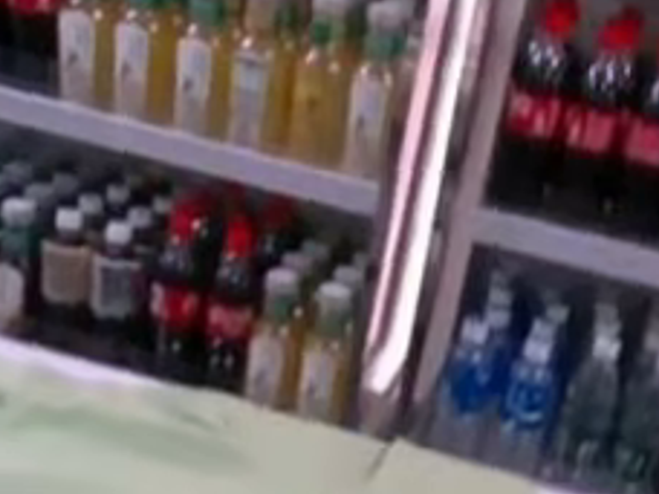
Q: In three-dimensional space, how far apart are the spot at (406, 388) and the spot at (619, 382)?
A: 26.8 cm
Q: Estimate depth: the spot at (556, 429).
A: 116.8 cm
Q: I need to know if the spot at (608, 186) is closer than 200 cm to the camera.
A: yep
